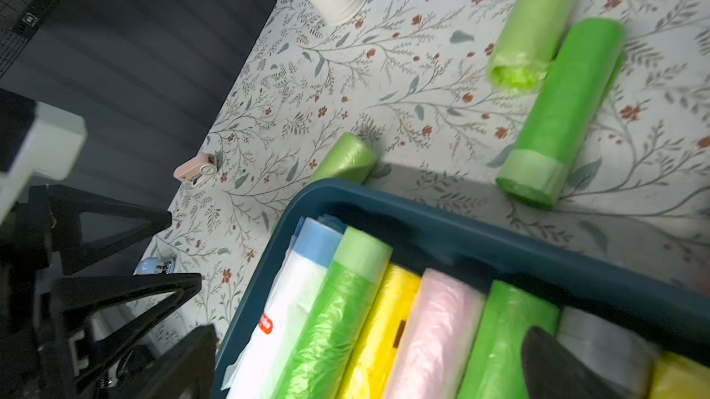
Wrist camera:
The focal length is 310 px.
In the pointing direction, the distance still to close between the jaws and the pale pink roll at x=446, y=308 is 3 in.
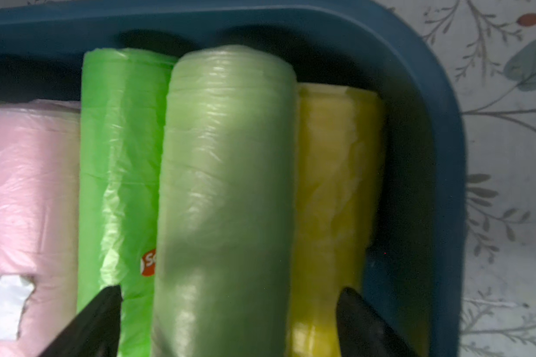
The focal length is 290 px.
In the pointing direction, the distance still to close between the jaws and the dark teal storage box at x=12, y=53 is 4 in.
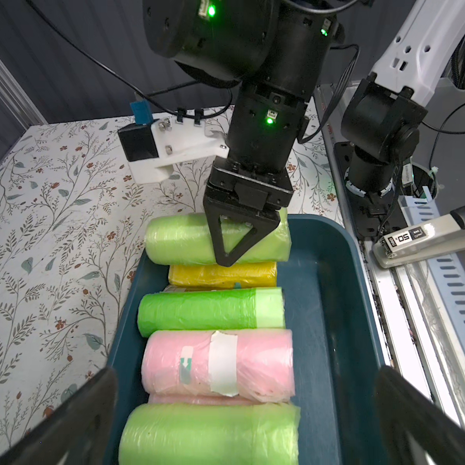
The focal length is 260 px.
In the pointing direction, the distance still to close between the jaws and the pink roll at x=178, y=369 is 3 in.
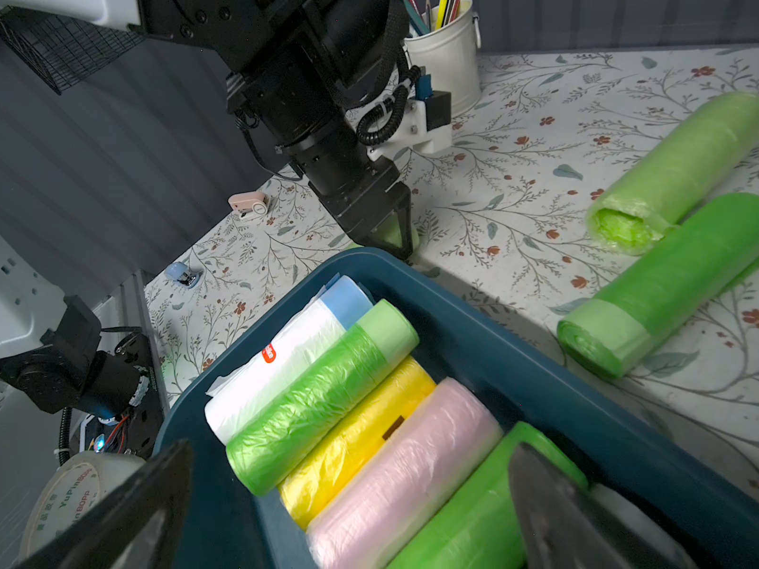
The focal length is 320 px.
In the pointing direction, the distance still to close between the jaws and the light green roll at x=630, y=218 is 7 in.
